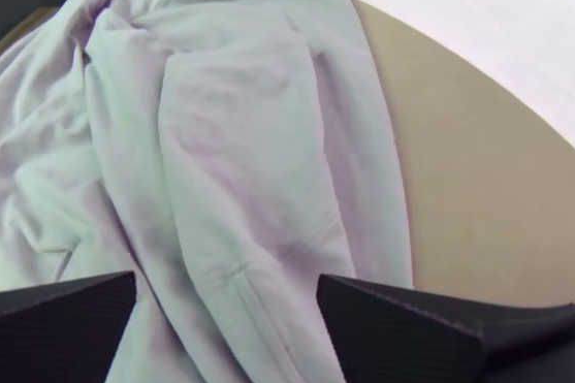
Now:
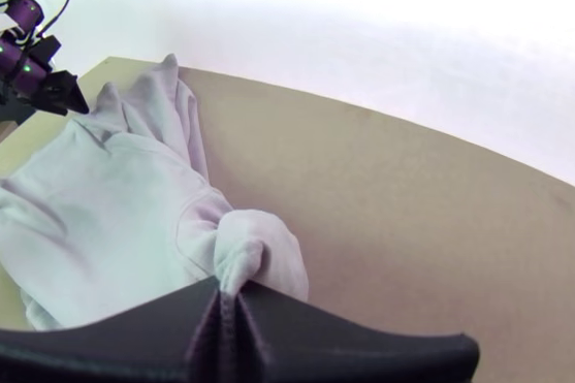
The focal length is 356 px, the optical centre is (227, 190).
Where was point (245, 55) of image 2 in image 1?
[468, 17]
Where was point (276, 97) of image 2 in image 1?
[514, 117]
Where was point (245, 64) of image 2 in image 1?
[460, 30]
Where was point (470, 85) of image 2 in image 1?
out of view
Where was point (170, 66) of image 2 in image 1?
out of view
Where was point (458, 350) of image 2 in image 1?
on the gripper
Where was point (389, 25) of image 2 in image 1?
out of view
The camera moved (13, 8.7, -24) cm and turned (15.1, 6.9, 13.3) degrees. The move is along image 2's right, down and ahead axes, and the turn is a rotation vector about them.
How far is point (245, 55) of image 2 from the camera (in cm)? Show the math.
In image 1: (468, 17)
Lens distortion: too large to triangulate
Depth: about 55.3 cm
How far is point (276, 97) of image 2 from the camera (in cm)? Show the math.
In image 1: (514, 117)
Lens distortion: too large to triangulate
Depth: about 50.6 cm
